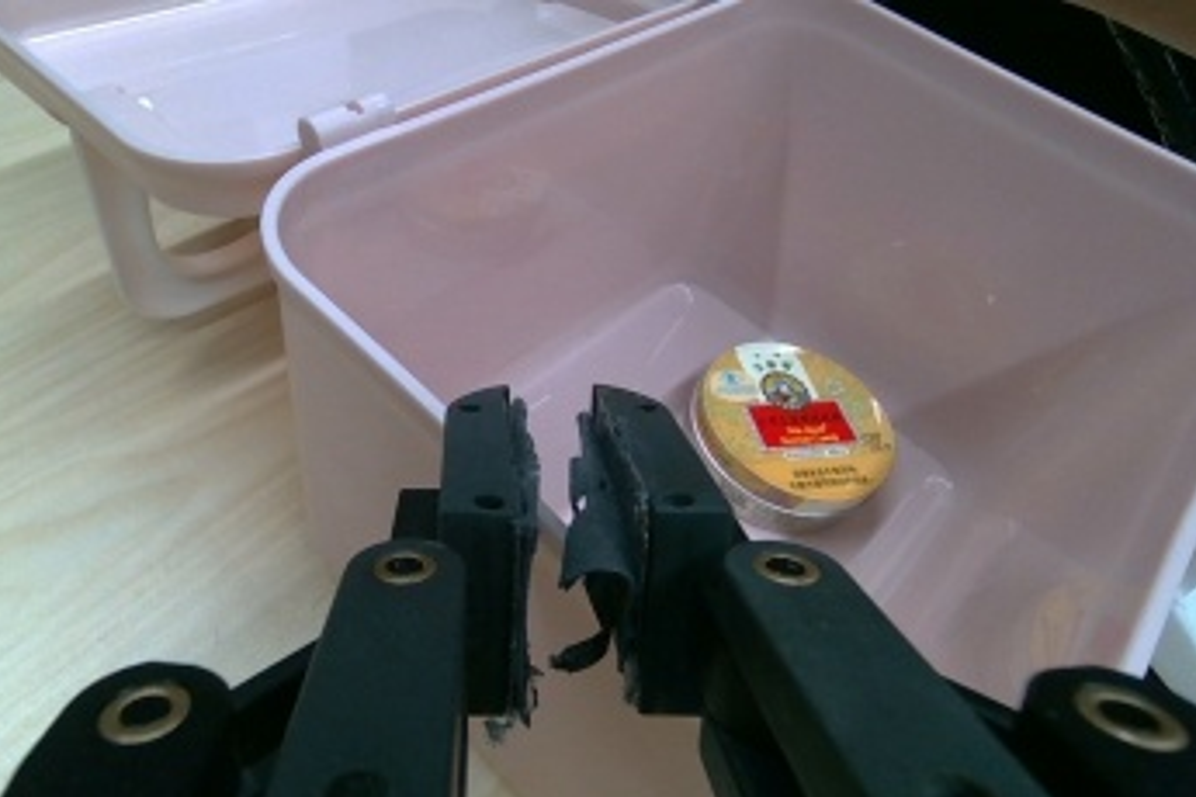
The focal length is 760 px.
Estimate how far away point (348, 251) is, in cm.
17.3
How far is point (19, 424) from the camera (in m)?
0.25
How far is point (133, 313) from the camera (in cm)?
28.0
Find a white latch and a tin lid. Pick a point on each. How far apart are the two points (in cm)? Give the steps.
White latch: pixel (344, 123), depth ~ 15.5 cm
Tin lid: pixel (799, 441), depth ~ 25.5 cm
Gap across the image ~ 15.2 cm
Depth gap = 25.5 - 15.5 = 10.0 cm
Distance = sqrt(gap across the image**2 + depth gap**2) = sqrt(15.2**2 + 10.0**2) = 18.2 cm
